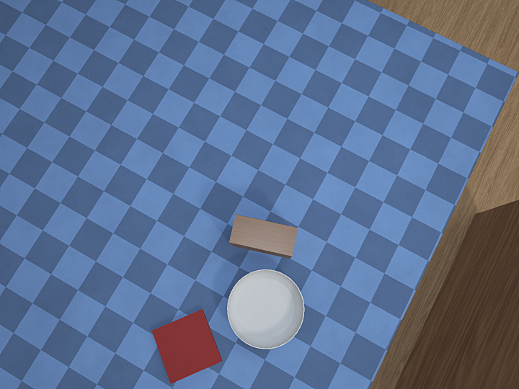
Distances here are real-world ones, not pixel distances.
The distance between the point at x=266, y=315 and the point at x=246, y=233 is 12.9 cm.
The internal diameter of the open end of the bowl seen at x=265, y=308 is 10.7 cm.
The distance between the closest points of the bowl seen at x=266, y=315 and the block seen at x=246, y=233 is 2.3 cm.
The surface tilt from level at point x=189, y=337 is 0°.
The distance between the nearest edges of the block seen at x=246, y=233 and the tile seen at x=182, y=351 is 10.1 cm.
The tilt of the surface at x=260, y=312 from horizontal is 0°.
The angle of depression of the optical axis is 78°.
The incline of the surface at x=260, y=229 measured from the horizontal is 0°.
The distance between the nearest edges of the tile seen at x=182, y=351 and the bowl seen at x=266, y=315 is 3.5 cm.
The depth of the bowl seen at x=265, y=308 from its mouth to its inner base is 2.1 cm.
